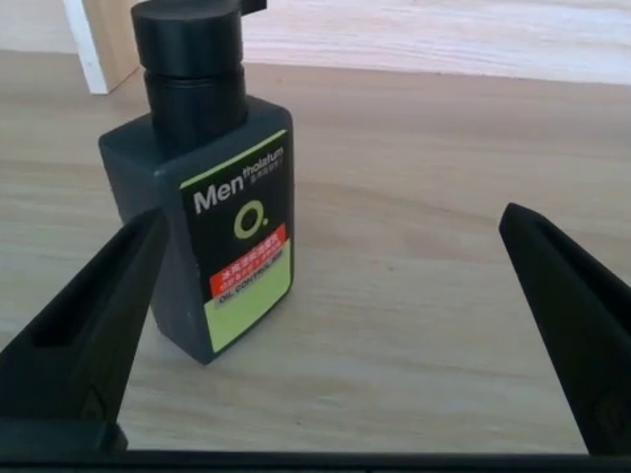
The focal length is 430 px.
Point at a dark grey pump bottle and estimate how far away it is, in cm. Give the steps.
Pixel: (216, 225)
Edges: (109, 183), (293, 179)
Apparent size = sqrt((293 - 109)**2 + (183 - 179)**2) = 184 px
Actual size ~ 6.9 cm
Depth = focal length * actual size / apparent size = 430 * 6.9 / 184 = 16.1 cm
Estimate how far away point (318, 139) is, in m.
0.337
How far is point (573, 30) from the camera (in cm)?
40.6
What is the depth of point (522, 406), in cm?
17.7
